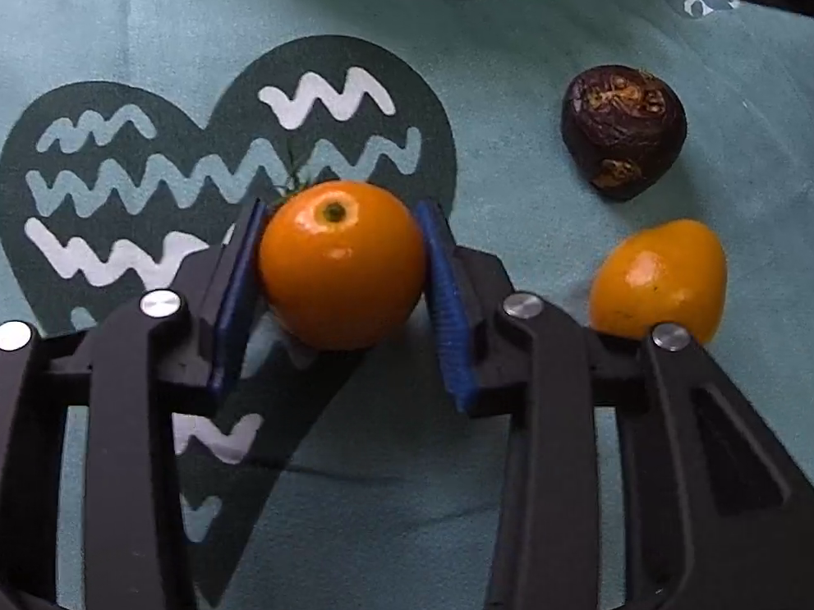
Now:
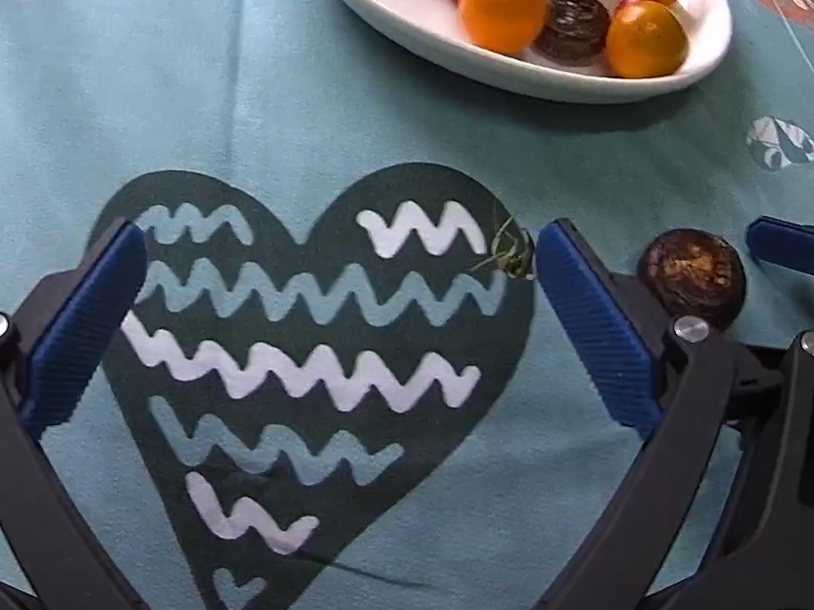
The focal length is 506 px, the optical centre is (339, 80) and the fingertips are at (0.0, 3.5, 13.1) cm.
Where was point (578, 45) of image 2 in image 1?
out of view
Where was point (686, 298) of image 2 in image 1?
[619, 128]
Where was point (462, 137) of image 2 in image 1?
[360, 8]
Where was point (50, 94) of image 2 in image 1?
out of view
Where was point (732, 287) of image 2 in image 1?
[669, 114]
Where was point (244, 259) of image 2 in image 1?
[149, 152]
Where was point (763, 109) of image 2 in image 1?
out of view
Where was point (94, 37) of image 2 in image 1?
out of view
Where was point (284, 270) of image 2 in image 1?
[190, 156]
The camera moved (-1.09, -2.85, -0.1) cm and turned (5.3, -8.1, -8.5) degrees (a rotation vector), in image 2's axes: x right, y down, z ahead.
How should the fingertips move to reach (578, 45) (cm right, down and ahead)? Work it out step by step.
Match in image 1: out of view, so can't triangulate
Estimated depth ~ 20.8 cm
Right of the camera ~ 10.7 cm
Down from the camera ~ -1.6 cm
From the fingertips = (right, down, depth) - fingertips = (10.7, -1.6, 20.8) - (0.0, 3.5, 13.1) = (10.7, -5.1, 7.7) cm
Between the fingers? no
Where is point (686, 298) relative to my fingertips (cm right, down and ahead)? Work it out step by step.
Match in image 1: (619, 128)
Lens distortion: too large to triangulate
Estimated depth ~ 12.0 cm
Right of the camera ~ 10.9 cm
Down from the camera ~ 6.8 cm
From the fingertips = (right, down, depth) - fingertips = (10.9, 6.8, 12.0) - (0.0, 3.5, 13.1) = (10.9, 3.3, -1.1) cm
Between the fingers? no
